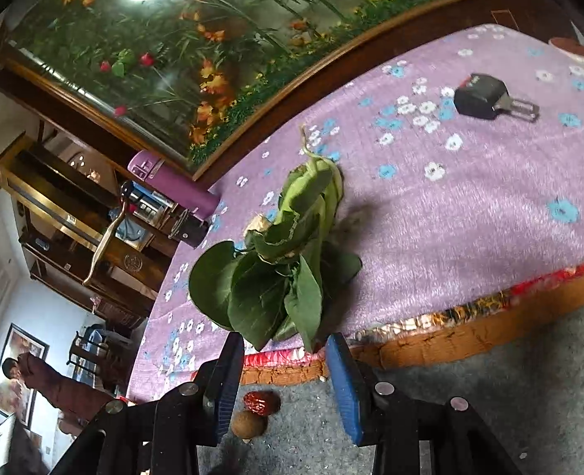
measured depth of the red date @ (261,402) (m) = 0.145
the leafy greens @ (279,271) depth (m) = 0.188
depth at the spot at (311,190) (m) = 0.139
Euclidean distance the leafy greens @ (279,271) to the spot at (216,209) (m) = 0.418
the spot at (72,367) distance from lens (m) = 2.017
greater camera distance (the spot at (331,347), the spot at (214,157)) = spot at (214,157)
the spot at (188,93) vs the spot at (343,264) nearer camera = spot at (343,264)
the spot at (216,209) depth value (m) = 0.563
